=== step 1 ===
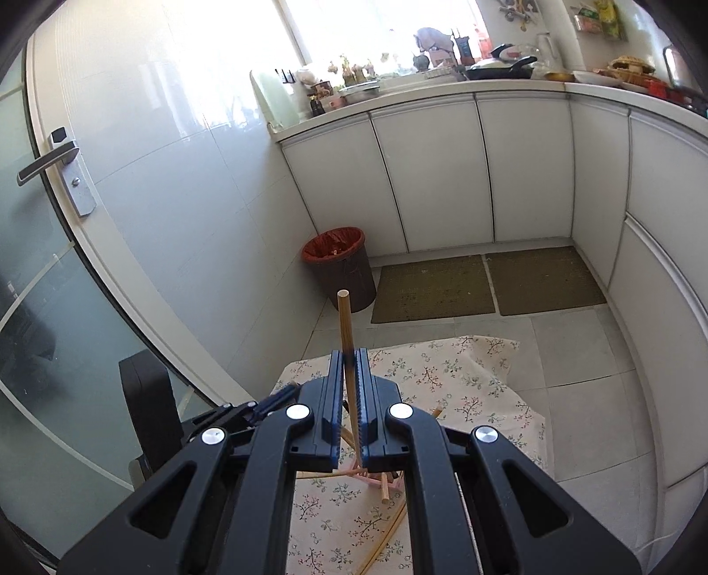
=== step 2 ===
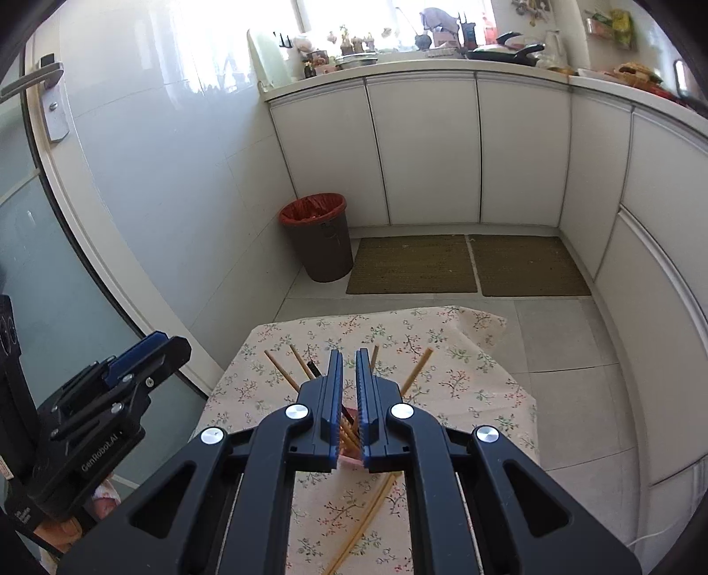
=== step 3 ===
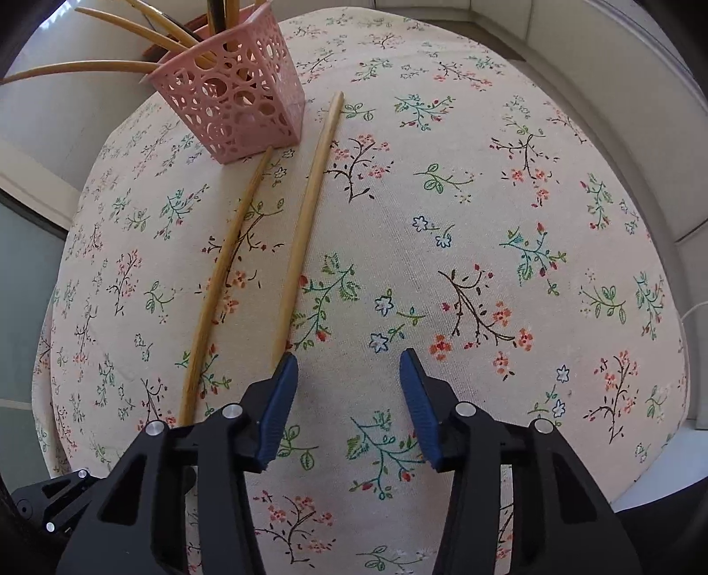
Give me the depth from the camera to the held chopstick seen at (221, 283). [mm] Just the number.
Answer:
149
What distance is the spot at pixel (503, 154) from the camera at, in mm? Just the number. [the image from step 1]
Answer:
815
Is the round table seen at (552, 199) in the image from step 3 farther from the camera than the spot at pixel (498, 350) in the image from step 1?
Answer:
No.
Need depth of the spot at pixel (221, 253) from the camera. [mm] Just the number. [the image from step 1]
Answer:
723
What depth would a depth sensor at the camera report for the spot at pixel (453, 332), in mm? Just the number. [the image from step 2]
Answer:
488
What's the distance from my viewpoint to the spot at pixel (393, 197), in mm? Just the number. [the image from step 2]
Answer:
1087
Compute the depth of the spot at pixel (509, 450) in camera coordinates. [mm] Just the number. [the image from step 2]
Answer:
55
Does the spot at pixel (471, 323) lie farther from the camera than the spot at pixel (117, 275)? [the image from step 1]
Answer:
Yes.
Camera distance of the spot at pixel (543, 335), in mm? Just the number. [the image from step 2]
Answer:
708
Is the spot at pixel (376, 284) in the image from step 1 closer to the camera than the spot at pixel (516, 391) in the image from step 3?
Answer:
No.
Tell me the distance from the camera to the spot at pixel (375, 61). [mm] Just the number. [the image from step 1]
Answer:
1113
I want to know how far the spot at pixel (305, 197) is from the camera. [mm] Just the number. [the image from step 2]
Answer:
1088
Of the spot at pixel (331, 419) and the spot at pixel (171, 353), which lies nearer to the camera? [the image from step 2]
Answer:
spot at pixel (331, 419)
